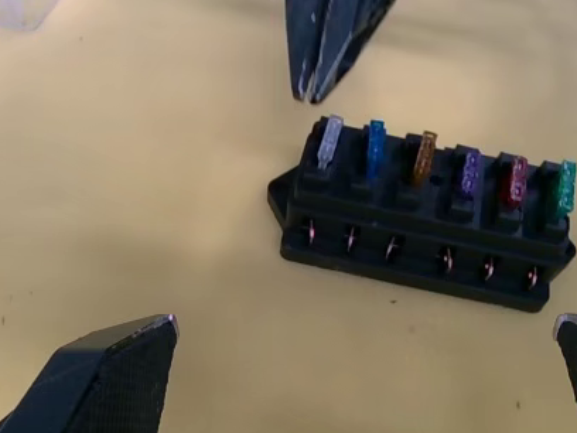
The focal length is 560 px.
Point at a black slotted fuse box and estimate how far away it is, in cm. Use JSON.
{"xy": [458, 221], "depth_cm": 19.0}
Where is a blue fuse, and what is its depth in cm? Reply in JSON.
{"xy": [335, 122], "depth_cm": 20.2}
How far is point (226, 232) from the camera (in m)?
0.22
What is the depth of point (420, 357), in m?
0.19
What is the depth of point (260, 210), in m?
0.23
